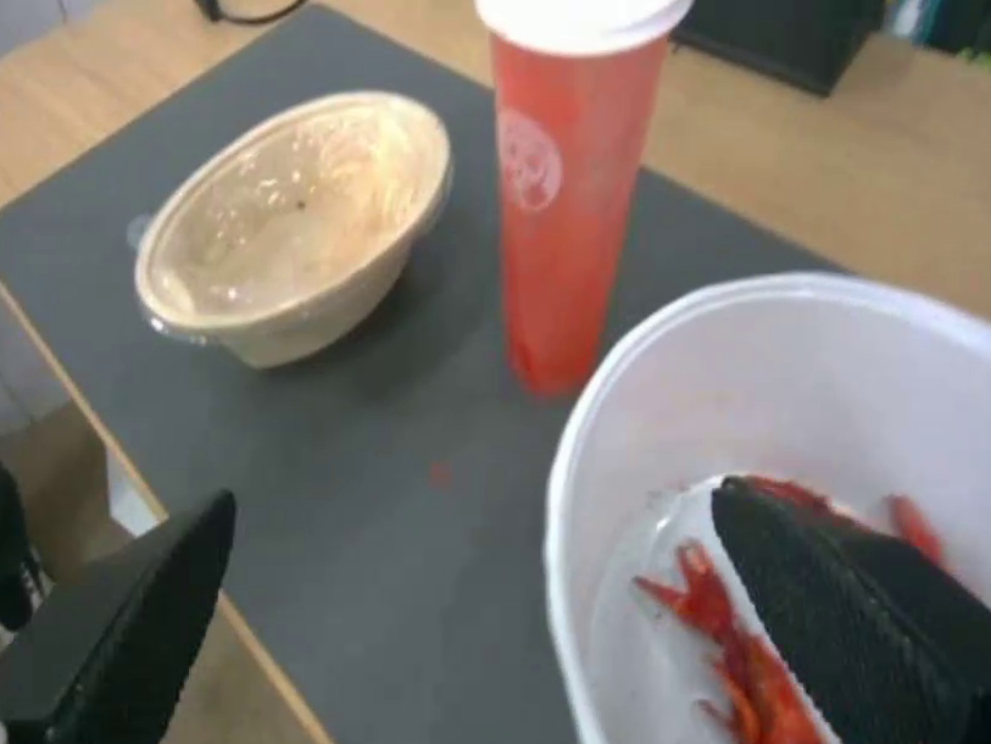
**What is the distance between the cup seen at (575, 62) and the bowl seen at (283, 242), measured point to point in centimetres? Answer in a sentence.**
In the real scene, the cup seen at (575, 62) and the bowl seen at (283, 242) are separated by 26.7 centimetres, point to point.

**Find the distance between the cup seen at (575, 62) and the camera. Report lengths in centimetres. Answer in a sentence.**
The cup seen at (575, 62) appears at a camera distance of 23.1 centimetres.

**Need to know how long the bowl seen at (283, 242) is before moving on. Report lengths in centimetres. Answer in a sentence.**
In real life, the bowl seen at (283, 242) is about 20.5 centimetres long.

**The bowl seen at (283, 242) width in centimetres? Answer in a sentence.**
The bowl seen at (283, 242) is roughly 14.3 centimetres across.

